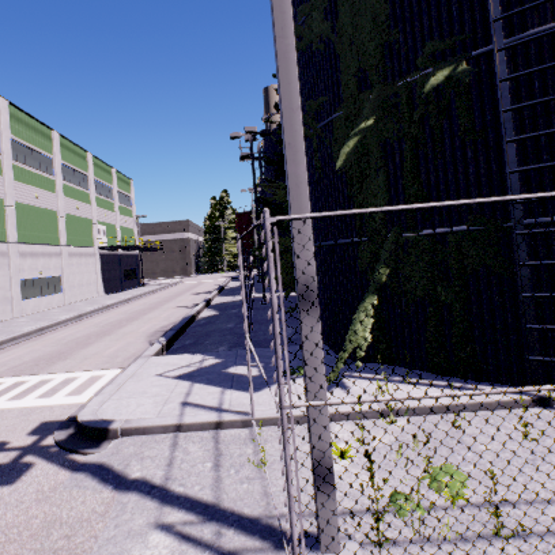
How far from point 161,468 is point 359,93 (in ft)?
28.0

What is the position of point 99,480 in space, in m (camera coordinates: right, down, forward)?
(-2.44, 2.74, 5.95)

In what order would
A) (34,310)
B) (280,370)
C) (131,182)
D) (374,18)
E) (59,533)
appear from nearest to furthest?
1. (280,370)
2. (59,533)
3. (374,18)
4. (34,310)
5. (131,182)

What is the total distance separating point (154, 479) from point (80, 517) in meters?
0.96

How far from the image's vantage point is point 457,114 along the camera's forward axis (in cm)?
821

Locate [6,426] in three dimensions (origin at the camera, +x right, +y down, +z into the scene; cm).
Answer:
(-532, 288, 828)

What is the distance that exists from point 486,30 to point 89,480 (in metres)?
9.65

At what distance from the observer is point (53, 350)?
1600cm

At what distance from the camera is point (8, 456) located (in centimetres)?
693

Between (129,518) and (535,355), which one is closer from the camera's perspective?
(129,518)

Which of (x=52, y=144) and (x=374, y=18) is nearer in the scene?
(x=374, y=18)

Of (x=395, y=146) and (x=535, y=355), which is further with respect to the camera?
(x=395, y=146)

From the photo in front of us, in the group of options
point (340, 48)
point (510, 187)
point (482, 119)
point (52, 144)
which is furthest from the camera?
point (52, 144)

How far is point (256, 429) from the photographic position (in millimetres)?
6937

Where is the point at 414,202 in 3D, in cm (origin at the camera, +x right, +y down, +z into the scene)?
(270, -156, 897)

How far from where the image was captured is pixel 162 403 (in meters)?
8.31

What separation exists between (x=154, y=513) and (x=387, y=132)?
8.00 meters

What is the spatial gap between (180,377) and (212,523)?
5.49 m

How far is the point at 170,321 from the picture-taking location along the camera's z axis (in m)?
21.6

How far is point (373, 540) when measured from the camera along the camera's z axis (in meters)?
4.12

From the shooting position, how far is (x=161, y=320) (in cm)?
2238

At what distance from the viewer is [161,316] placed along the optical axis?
24.1 meters

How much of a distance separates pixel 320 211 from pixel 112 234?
43186 mm
